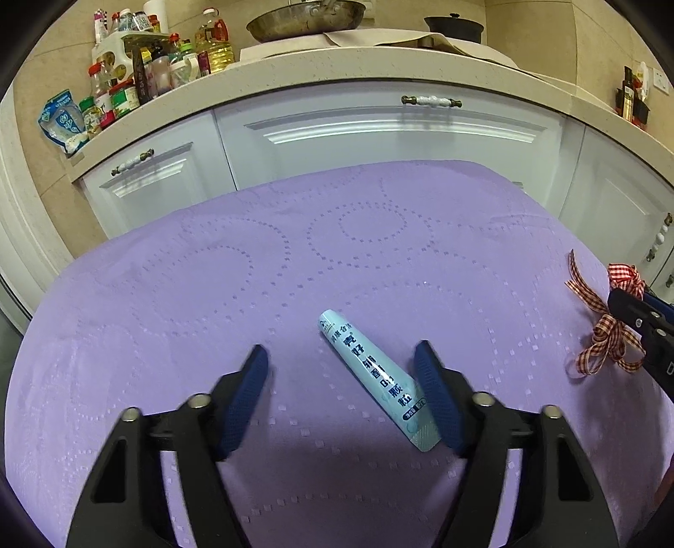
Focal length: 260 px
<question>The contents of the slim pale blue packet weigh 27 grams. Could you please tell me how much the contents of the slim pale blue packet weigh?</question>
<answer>27 grams</answer>
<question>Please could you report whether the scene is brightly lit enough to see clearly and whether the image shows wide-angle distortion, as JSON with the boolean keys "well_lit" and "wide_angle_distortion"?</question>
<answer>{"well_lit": true, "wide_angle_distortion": true}</answer>
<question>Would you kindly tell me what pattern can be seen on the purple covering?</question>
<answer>It has curving and circular lines made of small dots or dashes.</answer>
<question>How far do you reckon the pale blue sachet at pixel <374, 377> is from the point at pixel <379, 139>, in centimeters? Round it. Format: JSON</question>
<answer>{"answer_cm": 45}</answer>
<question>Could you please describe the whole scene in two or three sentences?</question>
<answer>A slim pale blue packet with dark printed characters lies on a purple covering, with two dark gripper fingers in the foreground. Behind it are white cabinets under a light countertop that holds bottles, jars and cookware. A red and white checked ribbon bow can be seen at the right.</answer>
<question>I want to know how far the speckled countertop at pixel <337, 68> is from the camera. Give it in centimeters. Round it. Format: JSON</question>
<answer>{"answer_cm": 31}</answer>
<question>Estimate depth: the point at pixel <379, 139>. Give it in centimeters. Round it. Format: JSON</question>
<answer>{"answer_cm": 43}</answer>
